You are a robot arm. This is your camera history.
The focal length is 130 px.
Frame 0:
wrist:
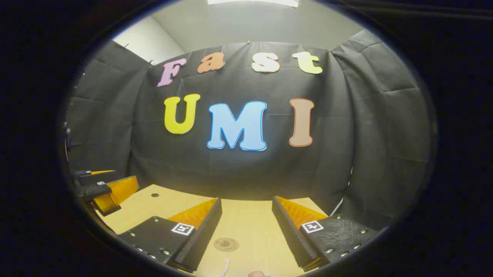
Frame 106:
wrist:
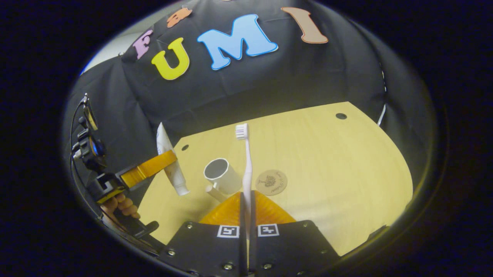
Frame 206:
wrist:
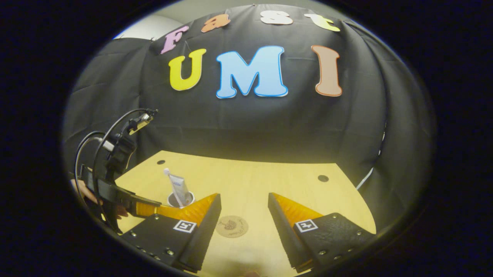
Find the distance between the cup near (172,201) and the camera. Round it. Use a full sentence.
From where the picture was taken, the cup near (172,201) is about 24cm away.
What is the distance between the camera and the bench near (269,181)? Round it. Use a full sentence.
The distance between the lens and the bench near (269,181) is 47cm.
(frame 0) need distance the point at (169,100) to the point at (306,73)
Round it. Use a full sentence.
distance from the point at (169,100) to the point at (306,73) is roughly 99cm
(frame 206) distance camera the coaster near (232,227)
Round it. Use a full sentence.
The z-distance from the camera to the coaster near (232,227) is 25cm.
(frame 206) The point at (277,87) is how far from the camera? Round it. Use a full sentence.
The z-distance from the camera to the point at (277,87) is 48cm.
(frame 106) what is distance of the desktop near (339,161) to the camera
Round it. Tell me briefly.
The desktop near (339,161) sits 29cm from the camera.
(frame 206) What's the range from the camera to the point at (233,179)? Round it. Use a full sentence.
The estimated depth of the point at (233,179) from the camera is 48cm.
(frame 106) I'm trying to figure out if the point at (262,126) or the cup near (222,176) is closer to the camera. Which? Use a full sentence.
Comparing the point at (262,126) with the cup near (222,176), the nearer to the camera is the cup near (222,176).
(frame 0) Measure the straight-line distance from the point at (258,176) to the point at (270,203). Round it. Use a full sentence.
From the point at (258,176) to the point at (270,203) it is 21cm.
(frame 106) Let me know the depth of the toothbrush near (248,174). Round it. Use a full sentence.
From where the picture was taken, the toothbrush near (248,174) is about 14cm away.
